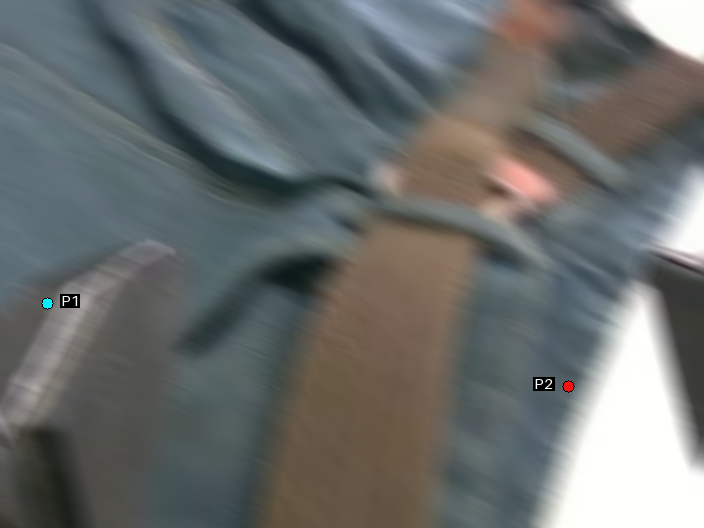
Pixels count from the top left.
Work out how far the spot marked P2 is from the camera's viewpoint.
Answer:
around 233 mm
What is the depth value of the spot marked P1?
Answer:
around 72 mm
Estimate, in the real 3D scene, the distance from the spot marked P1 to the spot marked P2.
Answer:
around 194 mm
